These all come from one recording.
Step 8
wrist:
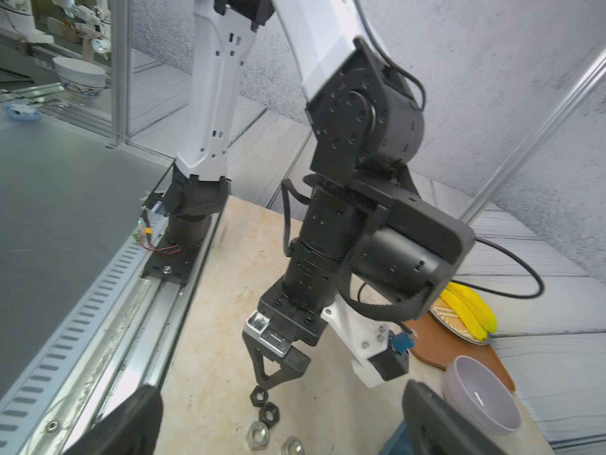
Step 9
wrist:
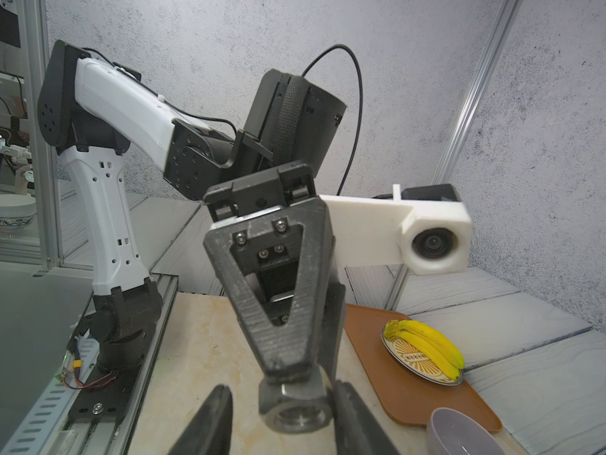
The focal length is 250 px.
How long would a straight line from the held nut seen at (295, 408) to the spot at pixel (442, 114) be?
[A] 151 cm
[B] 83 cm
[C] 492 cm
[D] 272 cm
[B]
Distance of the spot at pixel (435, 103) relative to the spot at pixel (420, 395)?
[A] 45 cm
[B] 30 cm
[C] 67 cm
[C]
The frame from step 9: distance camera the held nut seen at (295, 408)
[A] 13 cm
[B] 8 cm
[B]
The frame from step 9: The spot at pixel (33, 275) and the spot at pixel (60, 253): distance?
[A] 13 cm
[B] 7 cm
[B]
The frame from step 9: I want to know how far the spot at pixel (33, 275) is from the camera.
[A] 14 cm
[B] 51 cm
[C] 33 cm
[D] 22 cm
[B]
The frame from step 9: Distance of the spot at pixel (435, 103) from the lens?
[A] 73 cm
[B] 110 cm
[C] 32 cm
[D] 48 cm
[A]
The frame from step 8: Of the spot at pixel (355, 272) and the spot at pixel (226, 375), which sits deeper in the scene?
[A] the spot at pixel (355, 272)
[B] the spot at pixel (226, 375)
[B]
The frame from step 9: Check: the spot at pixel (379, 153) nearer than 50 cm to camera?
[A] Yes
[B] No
[B]
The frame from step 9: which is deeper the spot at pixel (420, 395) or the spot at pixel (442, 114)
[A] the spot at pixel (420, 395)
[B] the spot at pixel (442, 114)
[B]
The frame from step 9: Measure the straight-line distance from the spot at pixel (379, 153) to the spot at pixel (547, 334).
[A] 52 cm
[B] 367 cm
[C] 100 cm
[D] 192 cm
[A]
